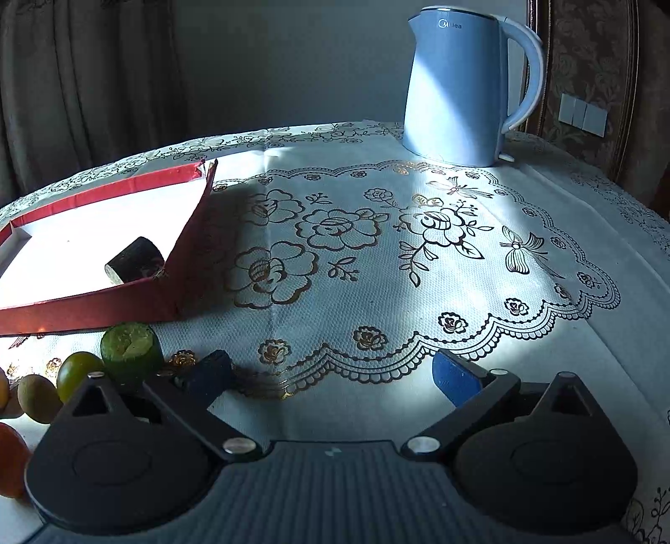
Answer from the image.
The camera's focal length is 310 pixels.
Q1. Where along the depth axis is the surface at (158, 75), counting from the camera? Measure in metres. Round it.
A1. The surface at (158, 75) sits about 0.88 m away.

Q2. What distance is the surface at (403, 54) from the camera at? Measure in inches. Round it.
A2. Around 35 in.

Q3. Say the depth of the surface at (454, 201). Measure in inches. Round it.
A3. 12 in, roughly.

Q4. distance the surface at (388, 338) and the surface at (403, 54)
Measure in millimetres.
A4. The distance is about 1140 mm.

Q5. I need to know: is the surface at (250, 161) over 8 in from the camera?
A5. Yes.

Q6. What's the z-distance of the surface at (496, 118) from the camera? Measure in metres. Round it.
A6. I'd say 0.35 m.

